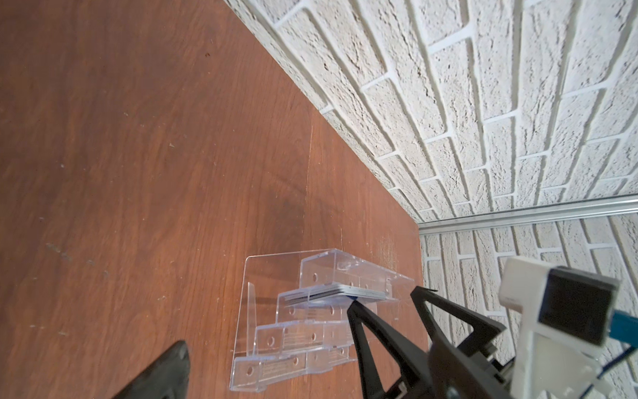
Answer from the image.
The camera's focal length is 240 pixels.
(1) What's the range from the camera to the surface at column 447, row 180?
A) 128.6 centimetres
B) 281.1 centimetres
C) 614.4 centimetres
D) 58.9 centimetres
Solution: D)
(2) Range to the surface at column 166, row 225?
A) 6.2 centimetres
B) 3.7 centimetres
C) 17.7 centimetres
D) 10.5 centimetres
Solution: C)
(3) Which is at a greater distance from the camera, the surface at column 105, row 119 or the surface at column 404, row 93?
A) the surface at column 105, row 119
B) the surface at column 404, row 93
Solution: B)
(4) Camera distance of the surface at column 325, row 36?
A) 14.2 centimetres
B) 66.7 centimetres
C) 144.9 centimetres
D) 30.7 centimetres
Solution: D)
